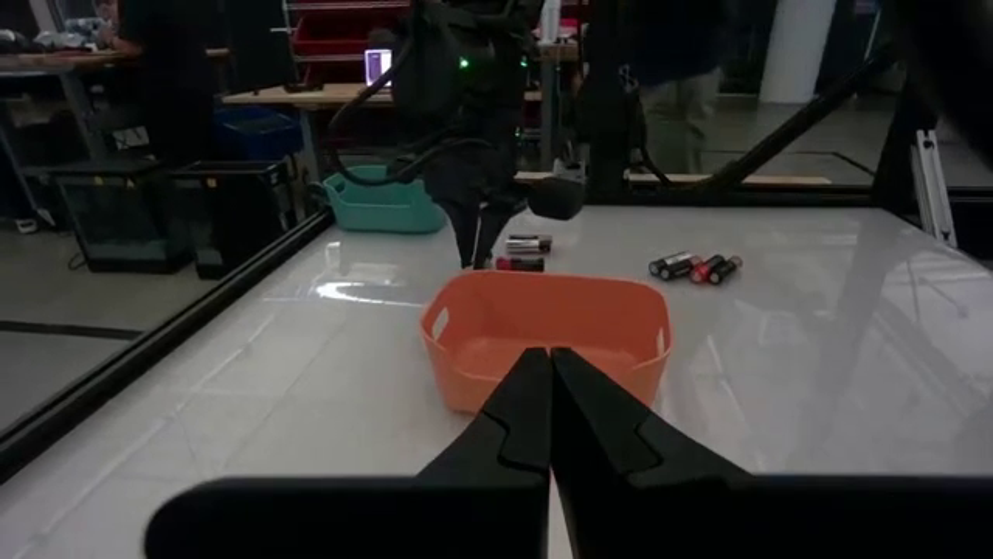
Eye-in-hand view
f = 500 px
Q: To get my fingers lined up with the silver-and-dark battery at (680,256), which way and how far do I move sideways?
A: 17.0cm right
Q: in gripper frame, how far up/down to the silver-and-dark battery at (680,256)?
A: 9.1cm down
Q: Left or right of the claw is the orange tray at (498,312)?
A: Left
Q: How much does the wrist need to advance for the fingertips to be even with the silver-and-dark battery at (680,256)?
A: 38.9cm
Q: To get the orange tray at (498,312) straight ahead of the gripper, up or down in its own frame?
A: Down
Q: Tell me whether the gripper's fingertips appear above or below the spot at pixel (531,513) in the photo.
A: Above
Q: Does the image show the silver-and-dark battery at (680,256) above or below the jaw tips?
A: Above
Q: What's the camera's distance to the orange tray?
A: 38.1cm
